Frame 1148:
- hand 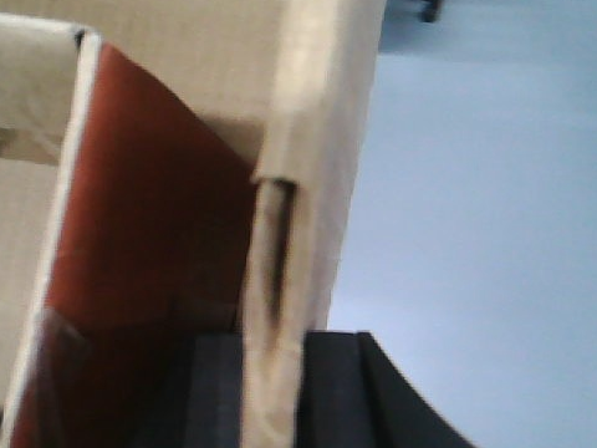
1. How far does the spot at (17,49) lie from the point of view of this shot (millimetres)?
135
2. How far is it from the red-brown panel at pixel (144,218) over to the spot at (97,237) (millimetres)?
24
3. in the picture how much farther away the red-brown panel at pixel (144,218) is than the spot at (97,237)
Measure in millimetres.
24
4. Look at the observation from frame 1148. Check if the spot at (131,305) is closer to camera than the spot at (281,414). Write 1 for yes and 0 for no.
0
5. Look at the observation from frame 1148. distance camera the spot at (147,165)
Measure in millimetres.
145
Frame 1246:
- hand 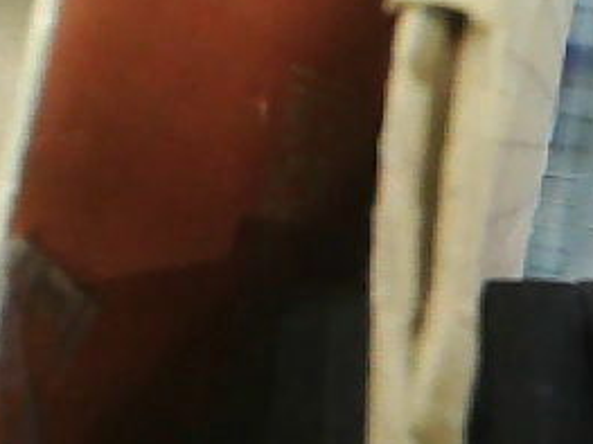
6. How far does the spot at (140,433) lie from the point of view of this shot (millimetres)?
126
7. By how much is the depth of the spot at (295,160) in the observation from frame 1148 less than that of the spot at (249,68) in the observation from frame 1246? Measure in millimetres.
39
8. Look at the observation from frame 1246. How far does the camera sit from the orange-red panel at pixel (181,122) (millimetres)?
117
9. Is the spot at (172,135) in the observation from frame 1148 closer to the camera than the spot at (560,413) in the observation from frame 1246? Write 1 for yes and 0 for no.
0
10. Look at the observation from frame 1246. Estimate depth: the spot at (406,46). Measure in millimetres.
78
